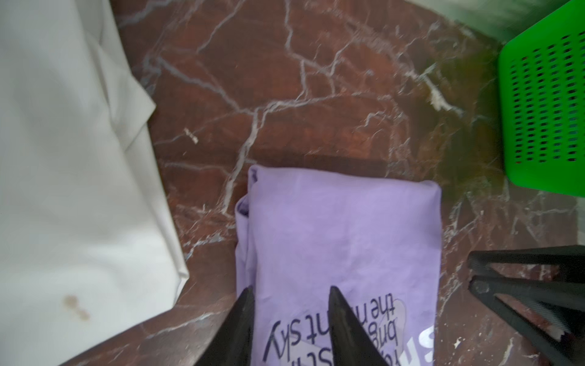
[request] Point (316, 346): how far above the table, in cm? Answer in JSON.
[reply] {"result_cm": 3.9}
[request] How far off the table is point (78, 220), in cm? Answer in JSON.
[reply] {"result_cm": 2.7}
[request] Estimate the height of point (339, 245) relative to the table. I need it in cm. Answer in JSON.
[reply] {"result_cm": 2.6}
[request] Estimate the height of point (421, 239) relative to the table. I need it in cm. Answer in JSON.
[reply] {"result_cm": 2.9}
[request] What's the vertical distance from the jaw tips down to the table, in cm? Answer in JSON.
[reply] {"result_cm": 7.8}
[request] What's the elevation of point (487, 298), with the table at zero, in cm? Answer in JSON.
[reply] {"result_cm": 7.5}
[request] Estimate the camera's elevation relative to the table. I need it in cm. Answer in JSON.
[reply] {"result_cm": 16.5}
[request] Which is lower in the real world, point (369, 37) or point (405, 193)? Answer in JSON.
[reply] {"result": "point (369, 37)"}
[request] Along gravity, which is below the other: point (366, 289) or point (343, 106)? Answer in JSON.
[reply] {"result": "point (343, 106)"}
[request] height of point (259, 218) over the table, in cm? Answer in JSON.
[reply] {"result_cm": 2.7}
